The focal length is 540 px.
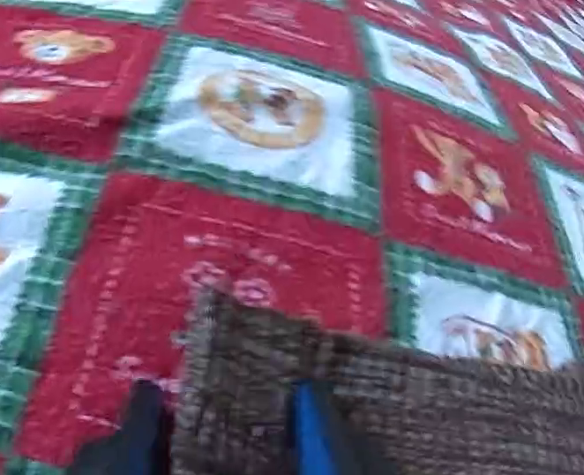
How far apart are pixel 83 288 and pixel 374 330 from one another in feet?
0.259

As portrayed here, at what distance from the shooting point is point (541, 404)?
0.138 meters

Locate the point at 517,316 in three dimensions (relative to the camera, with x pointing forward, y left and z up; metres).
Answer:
(0.174, -0.079, -0.026)

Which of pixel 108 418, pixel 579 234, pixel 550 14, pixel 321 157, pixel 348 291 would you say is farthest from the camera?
pixel 550 14

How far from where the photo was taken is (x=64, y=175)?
0.487ft

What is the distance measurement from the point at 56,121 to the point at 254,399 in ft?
0.373

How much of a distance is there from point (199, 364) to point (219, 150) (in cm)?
8.5

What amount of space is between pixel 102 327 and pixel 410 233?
0.346 feet

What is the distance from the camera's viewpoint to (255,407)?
106 millimetres

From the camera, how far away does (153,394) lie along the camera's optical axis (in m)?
0.101

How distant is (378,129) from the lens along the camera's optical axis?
0.214 metres

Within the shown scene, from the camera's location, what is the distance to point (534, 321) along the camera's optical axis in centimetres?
17.6

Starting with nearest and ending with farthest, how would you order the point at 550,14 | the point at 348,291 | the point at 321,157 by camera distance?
1. the point at 348,291
2. the point at 321,157
3. the point at 550,14

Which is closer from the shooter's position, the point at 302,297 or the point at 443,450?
the point at 443,450

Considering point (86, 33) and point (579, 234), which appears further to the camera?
point (579, 234)

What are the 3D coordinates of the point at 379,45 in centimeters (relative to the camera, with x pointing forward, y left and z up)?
(27.8, -5.0, 10.4)

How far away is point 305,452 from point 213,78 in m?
0.150

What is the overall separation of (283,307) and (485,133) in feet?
0.538

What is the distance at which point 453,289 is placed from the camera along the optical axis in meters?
0.170

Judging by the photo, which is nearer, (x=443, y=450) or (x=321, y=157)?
(x=443, y=450)

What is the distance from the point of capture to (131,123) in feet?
0.560

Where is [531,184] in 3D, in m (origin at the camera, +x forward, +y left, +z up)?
(0.239, -0.115, 0.026)

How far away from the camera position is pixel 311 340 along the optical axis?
0.406ft
